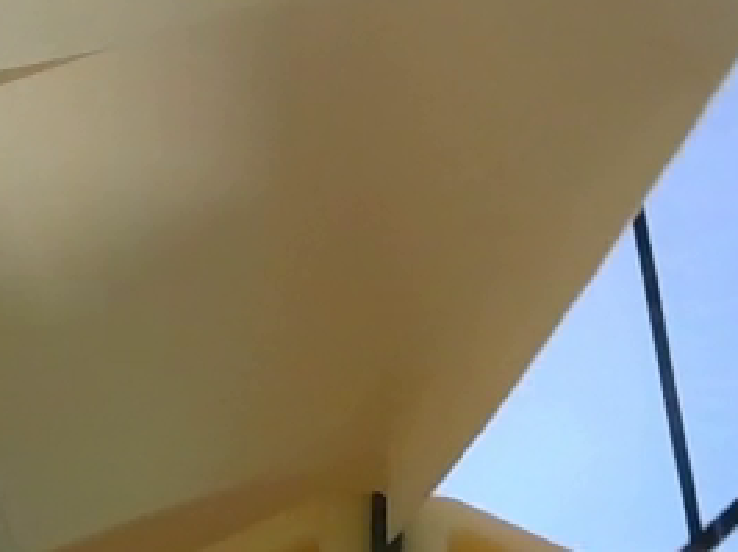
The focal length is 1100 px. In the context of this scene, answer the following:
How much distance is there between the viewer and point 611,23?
0.346ft

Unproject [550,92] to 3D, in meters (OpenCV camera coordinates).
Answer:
(0.018, -0.018, 0.105)

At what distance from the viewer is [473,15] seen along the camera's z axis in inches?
4.04

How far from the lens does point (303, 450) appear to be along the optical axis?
0.101 m

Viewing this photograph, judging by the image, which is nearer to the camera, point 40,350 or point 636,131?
point 40,350

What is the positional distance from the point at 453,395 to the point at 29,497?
1.61 inches

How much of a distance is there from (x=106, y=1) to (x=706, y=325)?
11.2 cm

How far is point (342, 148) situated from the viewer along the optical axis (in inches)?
3.92

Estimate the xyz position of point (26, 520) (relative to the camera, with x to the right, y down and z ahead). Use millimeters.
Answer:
(-26, 18, 86)

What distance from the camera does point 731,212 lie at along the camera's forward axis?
0.177m

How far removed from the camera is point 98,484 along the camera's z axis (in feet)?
0.294

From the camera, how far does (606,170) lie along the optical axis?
108 millimetres

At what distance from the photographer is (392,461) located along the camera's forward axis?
107mm

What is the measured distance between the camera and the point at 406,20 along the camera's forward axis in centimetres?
10.1

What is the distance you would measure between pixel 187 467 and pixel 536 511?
2.09 inches

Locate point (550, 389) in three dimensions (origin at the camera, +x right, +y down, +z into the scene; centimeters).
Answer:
(2.2, 1.4, 13.6)

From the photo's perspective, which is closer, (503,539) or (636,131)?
(503,539)

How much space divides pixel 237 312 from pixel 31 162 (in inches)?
0.87

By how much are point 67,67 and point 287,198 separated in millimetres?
22
